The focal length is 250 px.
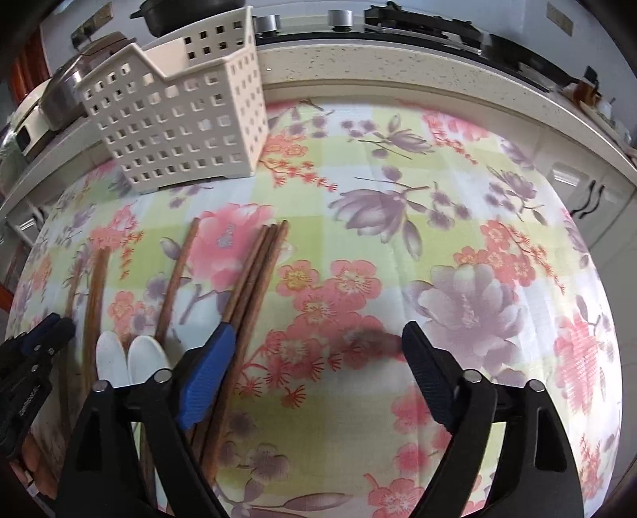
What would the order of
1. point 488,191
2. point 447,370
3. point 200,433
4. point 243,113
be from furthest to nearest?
point 488,191 → point 243,113 → point 200,433 → point 447,370

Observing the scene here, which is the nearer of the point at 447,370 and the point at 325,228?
the point at 447,370

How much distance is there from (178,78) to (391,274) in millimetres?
195

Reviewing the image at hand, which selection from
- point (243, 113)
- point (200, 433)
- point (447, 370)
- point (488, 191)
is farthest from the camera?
point (488, 191)

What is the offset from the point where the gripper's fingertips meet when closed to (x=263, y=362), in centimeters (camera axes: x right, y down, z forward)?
(-3.1, 1.5, -1.1)

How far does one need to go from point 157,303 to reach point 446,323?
0.183m

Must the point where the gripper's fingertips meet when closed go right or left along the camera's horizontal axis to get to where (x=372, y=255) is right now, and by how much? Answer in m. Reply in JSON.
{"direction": "right", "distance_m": 0.031}

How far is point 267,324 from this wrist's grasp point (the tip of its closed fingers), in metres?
0.030

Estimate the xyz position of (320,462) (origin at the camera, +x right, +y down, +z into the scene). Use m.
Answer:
(0.000, 0.095, 0.089)

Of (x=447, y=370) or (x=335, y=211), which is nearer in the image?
(x=447, y=370)

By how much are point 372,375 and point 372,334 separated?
0.022 metres

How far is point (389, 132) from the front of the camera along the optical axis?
0.232 m

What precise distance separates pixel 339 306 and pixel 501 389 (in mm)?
93

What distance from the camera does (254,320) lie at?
0.131m

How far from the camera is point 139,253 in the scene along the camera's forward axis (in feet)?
0.533

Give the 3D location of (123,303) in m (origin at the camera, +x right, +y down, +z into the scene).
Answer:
(-0.147, 0.030, 0.139)

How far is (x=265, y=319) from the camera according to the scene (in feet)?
0.431

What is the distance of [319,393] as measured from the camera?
0.358ft

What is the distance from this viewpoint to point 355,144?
0.219 meters

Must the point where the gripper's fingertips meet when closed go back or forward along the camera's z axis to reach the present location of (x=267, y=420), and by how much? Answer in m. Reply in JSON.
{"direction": "back", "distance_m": 0.027}

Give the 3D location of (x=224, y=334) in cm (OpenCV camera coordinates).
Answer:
(-4.2, 3.1, 9.9)

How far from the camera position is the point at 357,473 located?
0.085 meters

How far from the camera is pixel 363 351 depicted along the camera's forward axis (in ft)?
0.392

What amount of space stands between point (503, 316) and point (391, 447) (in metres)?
0.104

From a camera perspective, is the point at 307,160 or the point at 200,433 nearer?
the point at 200,433

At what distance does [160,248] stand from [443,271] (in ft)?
0.674

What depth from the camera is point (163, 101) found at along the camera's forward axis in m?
0.123
